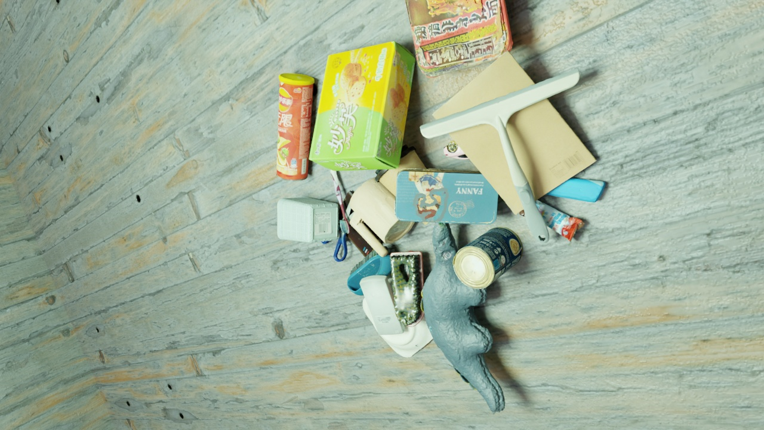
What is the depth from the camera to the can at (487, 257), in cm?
91.8
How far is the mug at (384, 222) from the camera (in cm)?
105.2
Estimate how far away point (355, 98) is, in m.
0.93
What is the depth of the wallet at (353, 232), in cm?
114.3
